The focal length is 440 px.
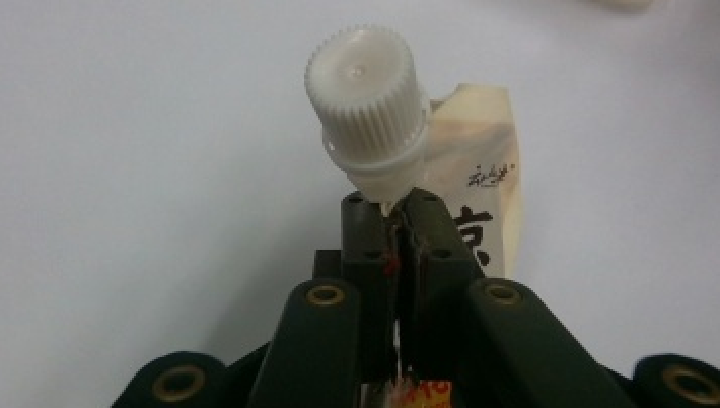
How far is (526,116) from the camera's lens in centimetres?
21.7

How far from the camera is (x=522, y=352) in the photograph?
6.1 centimetres

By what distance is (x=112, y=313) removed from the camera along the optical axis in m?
0.178

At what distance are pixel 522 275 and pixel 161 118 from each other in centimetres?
18.3

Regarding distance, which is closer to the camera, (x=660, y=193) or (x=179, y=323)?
(x=179, y=323)

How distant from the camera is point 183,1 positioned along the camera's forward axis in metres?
0.242

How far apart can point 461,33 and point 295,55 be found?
8.9 centimetres

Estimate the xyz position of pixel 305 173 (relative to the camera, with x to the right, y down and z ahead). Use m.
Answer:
(-0.025, -0.014, 0.204)

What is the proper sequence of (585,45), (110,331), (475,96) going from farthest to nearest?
(585,45), (110,331), (475,96)

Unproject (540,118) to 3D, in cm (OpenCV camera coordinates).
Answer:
(8.8, -4.1, 21.7)

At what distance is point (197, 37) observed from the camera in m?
0.232

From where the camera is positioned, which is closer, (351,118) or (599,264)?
(351,118)

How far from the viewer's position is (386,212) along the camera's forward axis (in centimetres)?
10.0

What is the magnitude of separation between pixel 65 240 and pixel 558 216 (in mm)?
219

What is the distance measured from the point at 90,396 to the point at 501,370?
0.171 m

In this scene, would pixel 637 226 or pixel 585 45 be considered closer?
pixel 637 226

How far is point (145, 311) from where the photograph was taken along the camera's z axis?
0.585 ft

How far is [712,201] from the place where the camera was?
7.97 inches

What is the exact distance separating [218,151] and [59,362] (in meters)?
0.109

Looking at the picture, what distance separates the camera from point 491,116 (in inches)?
4.43

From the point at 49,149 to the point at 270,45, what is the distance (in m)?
0.119

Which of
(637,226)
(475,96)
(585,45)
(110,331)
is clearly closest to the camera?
(475,96)

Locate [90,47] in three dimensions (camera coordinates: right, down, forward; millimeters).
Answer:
(-143, -83, 229)
